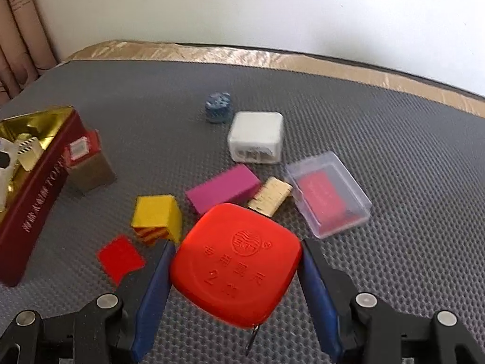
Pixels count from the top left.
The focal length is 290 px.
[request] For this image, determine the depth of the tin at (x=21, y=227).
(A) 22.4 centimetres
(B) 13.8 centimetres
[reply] A
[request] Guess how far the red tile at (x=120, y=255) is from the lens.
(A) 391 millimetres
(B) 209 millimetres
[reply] B
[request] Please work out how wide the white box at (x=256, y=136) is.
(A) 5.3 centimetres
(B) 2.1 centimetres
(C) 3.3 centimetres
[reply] A
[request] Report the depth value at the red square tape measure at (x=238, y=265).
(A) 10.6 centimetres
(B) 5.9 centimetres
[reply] A
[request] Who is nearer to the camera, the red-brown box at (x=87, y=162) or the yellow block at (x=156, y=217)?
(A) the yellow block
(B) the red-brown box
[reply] A
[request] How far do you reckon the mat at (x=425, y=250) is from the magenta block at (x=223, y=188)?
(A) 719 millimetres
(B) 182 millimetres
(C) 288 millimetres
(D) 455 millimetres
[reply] B
